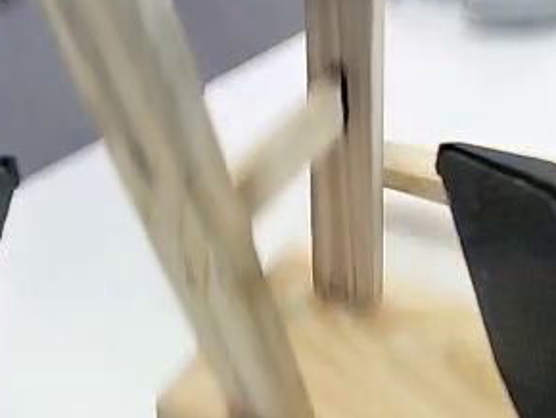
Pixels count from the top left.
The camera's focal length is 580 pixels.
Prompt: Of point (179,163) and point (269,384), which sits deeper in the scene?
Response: Point (269,384)

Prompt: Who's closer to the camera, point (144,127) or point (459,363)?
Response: Point (144,127)

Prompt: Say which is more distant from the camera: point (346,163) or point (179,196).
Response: Point (346,163)

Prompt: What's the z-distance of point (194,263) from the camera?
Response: Approximately 184 millimeters

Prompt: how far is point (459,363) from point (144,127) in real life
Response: Approximately 198 millimeters

